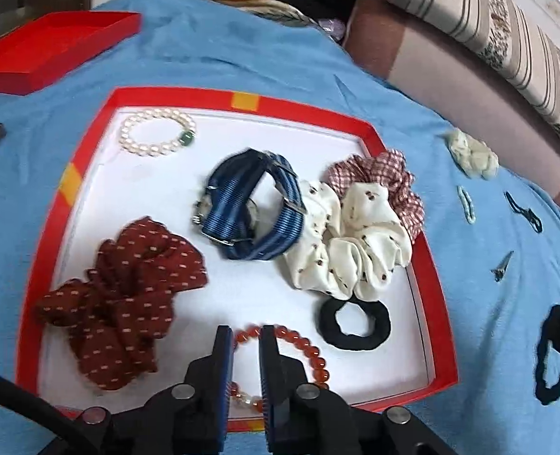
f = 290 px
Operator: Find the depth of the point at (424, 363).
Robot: about 18.2 cm
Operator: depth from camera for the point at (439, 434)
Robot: about 15.4 cm
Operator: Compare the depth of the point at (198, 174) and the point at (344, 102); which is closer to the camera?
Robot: the point at (198, 174)
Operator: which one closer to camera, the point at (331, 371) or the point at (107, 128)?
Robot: the point at (331, 371)
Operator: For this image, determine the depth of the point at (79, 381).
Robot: about 11.1 cm
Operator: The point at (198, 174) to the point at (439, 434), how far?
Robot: about 27.3 cm
